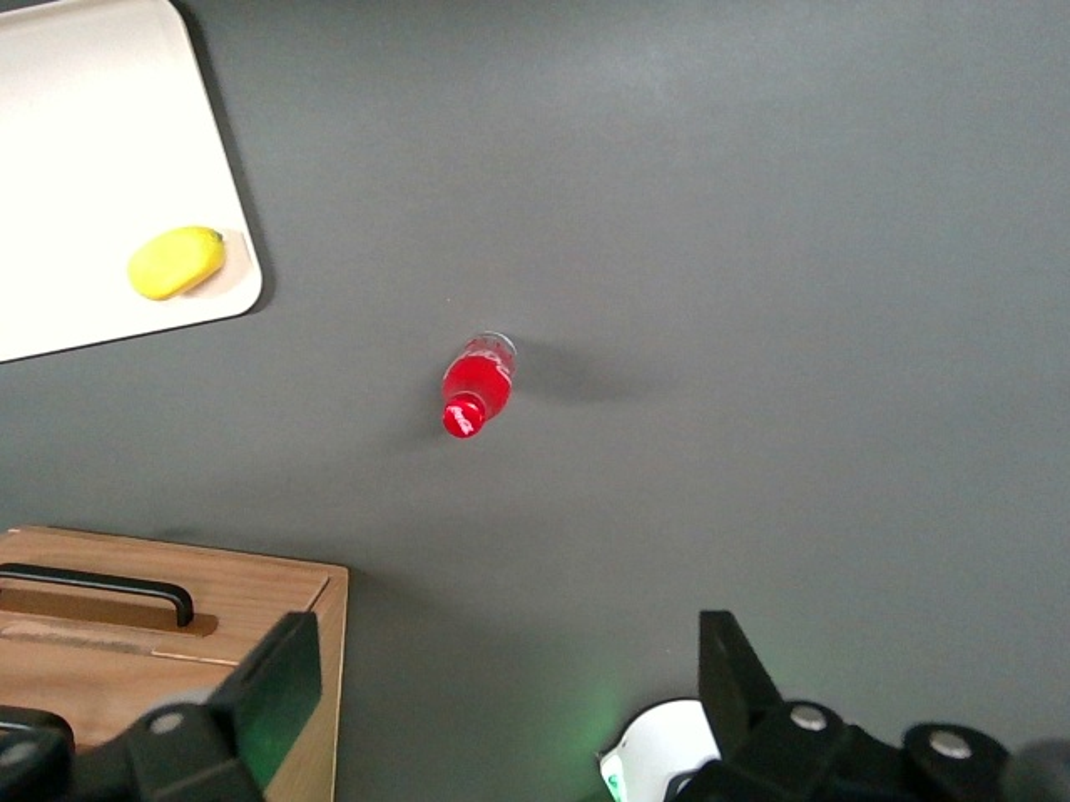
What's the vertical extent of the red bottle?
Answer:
Its top is 18.2cm up.
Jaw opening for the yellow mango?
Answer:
The yellow mango: about 4.7cm.
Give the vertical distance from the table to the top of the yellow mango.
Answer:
Its top is 4.6cm up.
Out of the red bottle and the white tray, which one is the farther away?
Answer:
Looks like the white tray.
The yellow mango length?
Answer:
I'd guess 8.1cm.
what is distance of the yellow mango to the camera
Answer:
53.1cm or so.
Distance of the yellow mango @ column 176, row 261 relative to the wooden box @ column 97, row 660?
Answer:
Estimated: 31.9cm.
